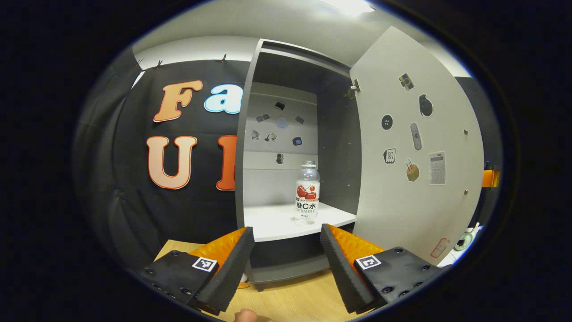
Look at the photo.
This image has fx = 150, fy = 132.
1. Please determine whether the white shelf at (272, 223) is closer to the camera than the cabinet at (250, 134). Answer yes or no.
yes
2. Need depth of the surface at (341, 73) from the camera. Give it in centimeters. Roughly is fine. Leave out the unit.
41
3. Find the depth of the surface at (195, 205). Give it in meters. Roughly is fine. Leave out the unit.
0.59
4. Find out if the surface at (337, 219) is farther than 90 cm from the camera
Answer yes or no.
no
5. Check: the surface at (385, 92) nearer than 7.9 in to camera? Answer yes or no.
no
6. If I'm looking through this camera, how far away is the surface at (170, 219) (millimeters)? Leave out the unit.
537
